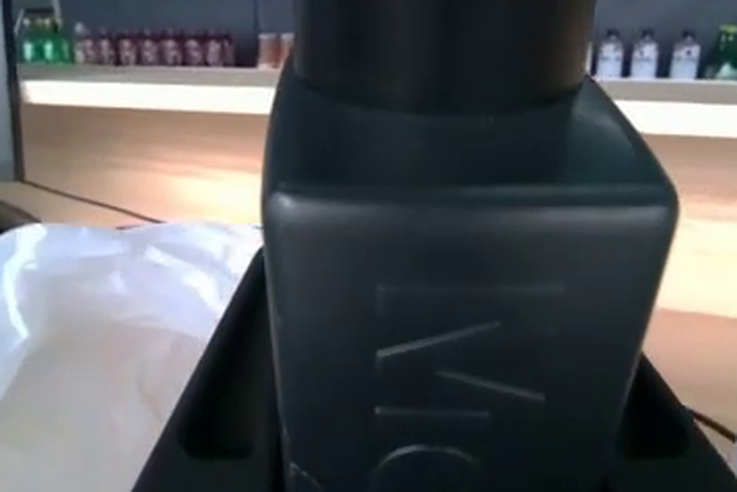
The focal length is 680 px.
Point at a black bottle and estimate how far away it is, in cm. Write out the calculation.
Position in the image: (471, 195)
Edges: (267, 260), (663, 260)
Span in the image = 663 - 267 = 396 px
Real span: about 3.4 cm
Distance = focal length * real span / span in the image = 680 * 3.4 / 396 = 5.8 cm
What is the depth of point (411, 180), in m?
0.056
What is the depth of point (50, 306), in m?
0.275
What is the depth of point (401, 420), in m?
0.067
